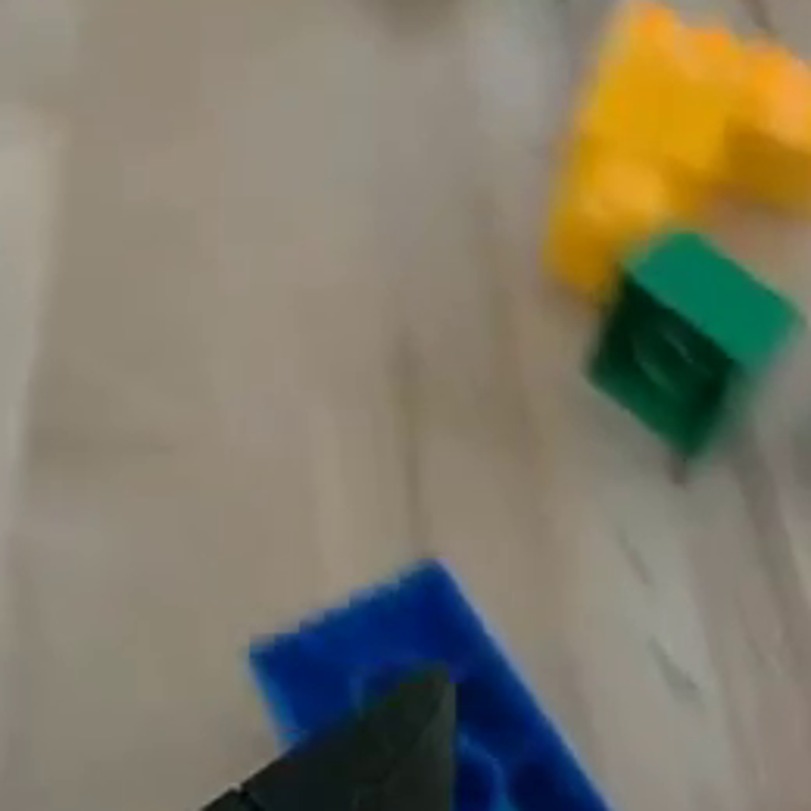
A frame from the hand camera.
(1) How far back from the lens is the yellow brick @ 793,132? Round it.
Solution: Around 24cm.
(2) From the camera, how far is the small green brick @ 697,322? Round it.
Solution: Around 18cm.
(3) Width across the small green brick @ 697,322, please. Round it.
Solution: Around 3cm.
